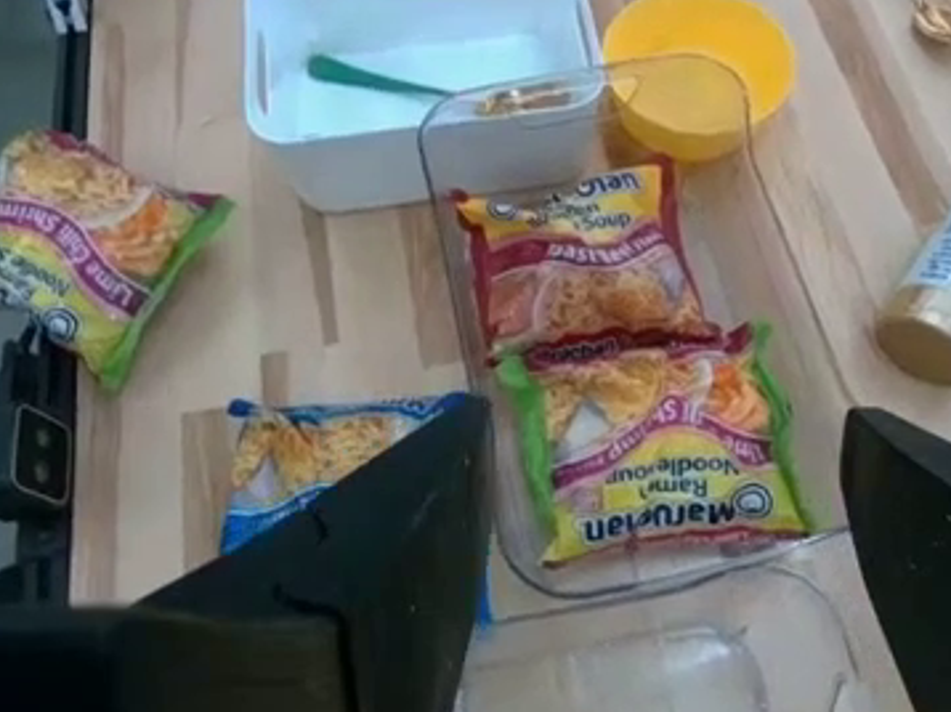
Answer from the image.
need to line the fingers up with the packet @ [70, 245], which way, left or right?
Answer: Left.
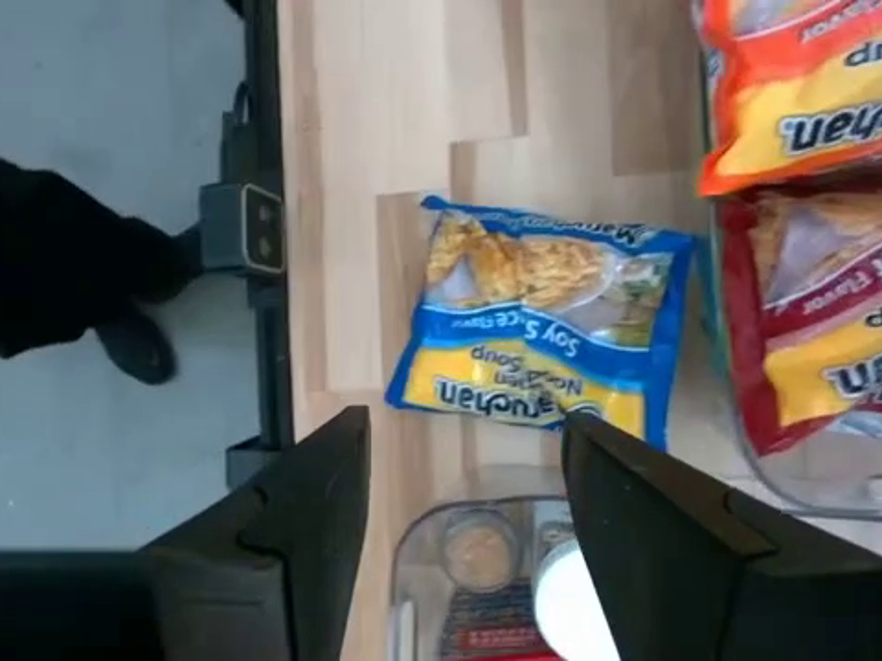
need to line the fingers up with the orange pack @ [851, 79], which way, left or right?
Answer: Right.
